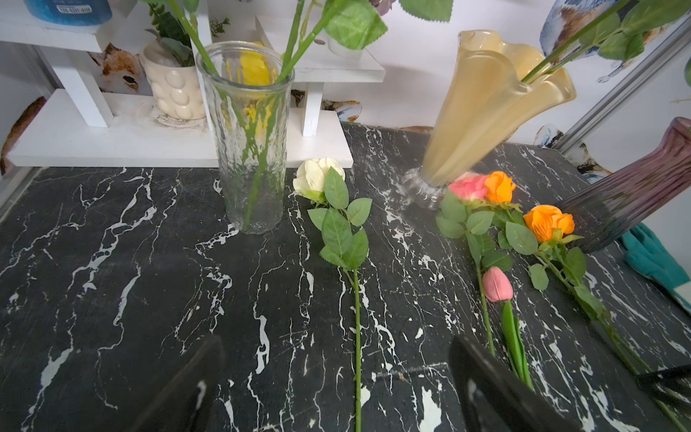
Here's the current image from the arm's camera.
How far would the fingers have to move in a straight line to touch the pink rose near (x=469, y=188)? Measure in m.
Approx. 0.416 m
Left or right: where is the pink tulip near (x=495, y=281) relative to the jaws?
Right
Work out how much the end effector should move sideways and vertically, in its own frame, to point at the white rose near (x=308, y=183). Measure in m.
Left by 0.045 m, then down by 0.043 m
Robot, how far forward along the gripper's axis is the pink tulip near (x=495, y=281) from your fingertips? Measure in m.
Approx. 0.197 m
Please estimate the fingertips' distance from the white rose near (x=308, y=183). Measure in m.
Approx. 0.289 m
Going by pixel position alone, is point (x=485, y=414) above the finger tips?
No
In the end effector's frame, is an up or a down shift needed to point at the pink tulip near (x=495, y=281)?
Down
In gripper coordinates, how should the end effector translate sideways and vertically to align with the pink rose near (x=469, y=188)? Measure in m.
Right by 0.233 m, then down by 0.072 m
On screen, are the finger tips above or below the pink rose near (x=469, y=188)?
Below
